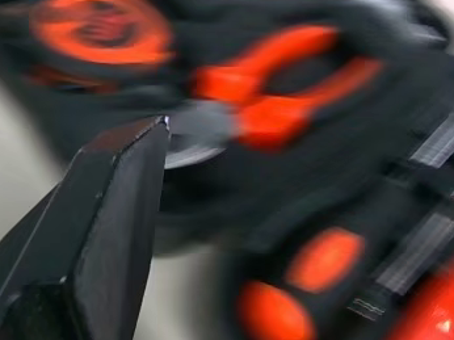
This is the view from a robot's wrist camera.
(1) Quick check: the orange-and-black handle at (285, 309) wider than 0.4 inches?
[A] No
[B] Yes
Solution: B
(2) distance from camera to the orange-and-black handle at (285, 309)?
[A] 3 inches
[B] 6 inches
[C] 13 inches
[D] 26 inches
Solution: B
